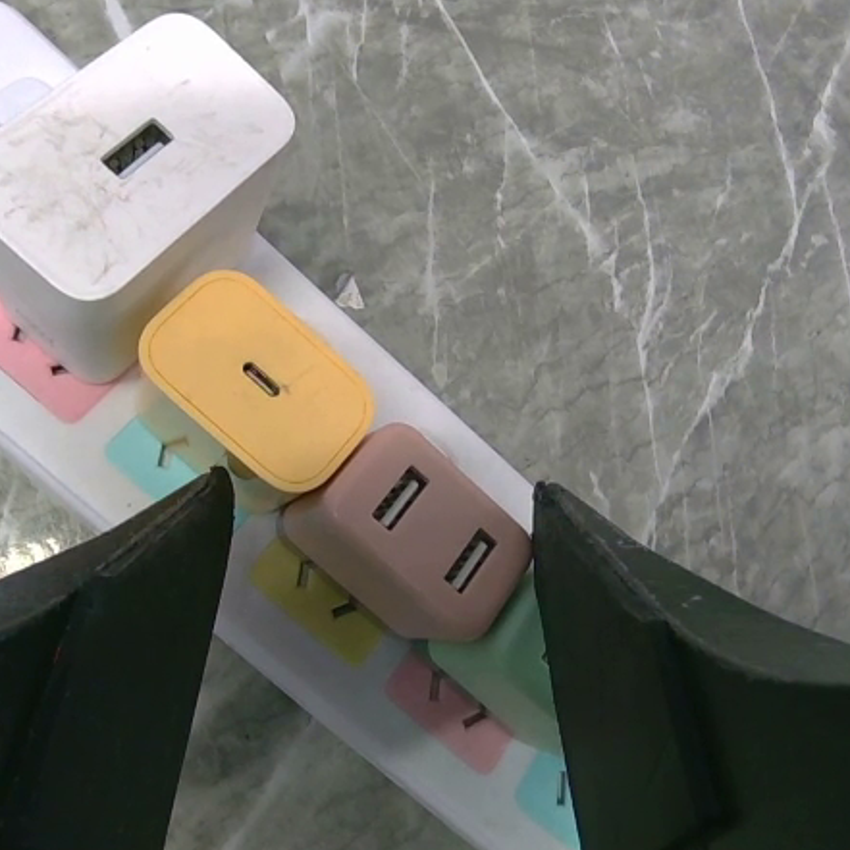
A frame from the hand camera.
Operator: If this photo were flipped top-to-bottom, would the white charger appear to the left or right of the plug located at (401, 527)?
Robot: left
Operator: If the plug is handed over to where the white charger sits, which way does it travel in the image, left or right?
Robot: left
